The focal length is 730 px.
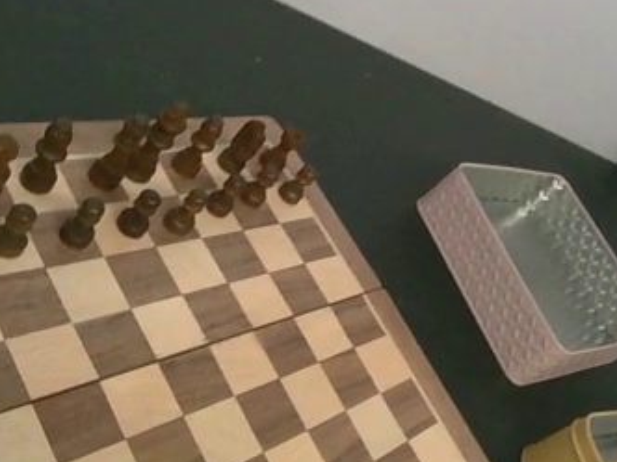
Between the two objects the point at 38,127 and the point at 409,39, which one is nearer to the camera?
the point at 38,127

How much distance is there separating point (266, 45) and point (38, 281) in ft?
1.14

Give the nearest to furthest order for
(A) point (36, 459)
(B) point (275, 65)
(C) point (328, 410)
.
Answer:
1. (A) point (36, 459)
2. (C) point (328, 410)
3. (B) point (275, 65)

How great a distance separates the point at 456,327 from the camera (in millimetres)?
531

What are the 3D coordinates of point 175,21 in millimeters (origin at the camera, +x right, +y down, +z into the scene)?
(-100, -159, 554)

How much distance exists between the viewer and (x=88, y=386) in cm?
31.1

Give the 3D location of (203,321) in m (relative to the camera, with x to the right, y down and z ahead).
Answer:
(-0.052, 0.045, 0.367)

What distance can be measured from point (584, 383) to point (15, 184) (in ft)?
1.51

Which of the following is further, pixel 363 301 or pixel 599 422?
pixel 599 422

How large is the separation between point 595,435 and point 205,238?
1.100ft

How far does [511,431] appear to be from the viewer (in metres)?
0.50

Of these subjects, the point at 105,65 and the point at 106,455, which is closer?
the point at 106,455

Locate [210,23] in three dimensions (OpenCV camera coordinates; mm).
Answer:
(-77, -165, 580)

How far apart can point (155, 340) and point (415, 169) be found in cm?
34.9

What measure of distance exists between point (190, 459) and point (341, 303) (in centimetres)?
14.6

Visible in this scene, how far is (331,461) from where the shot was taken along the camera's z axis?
36.3 cm

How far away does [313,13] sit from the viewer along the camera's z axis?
0.72 metres

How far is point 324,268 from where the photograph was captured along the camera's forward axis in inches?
17.47

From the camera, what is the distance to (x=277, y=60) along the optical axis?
607 millimetres

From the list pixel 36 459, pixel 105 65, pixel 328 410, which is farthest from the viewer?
pixel 105 65

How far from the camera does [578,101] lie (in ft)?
2.93

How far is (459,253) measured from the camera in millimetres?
562

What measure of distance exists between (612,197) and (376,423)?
2.011 feet
